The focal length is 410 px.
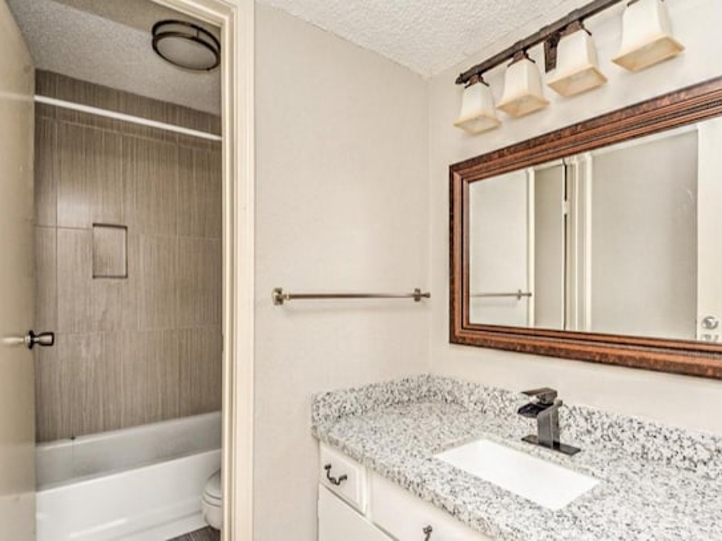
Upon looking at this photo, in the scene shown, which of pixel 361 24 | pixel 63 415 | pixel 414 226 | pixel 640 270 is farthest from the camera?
pixel 63 415

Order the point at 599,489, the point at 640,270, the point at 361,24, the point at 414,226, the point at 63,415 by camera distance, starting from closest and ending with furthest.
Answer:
the point at 599,489
the point at 640,270
the point at 361,24
the point at 414,226
the point at 63,415

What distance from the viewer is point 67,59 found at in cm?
206

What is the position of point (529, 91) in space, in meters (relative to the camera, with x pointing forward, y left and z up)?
(1.36, -0.57, 0.61)

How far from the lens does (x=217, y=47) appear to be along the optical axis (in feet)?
6.09

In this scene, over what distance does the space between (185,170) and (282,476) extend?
6.48 feet

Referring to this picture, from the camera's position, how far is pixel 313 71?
1.54 metres

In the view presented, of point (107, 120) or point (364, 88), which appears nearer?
point (364, 88)

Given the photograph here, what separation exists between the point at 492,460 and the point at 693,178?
102 centimetres

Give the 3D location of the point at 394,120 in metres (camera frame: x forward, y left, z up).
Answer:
(1.76, -0.15, 0.65)

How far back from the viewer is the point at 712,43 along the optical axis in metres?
1.02

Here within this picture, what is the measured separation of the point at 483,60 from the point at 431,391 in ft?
4.62

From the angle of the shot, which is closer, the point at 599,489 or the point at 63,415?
the point at 599,489

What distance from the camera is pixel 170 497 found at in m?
2.14

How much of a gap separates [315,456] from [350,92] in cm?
140

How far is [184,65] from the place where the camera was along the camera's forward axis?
203cm

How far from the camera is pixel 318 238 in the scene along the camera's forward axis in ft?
5.05

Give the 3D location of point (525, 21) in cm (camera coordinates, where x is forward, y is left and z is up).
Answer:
(145, -59, 89)

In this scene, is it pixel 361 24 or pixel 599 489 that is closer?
pixel 599 489

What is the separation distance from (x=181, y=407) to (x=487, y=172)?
2253 millimetres

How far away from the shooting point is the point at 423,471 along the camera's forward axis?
110 cm

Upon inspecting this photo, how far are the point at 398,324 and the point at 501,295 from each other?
45cm

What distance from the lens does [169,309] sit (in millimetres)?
2550
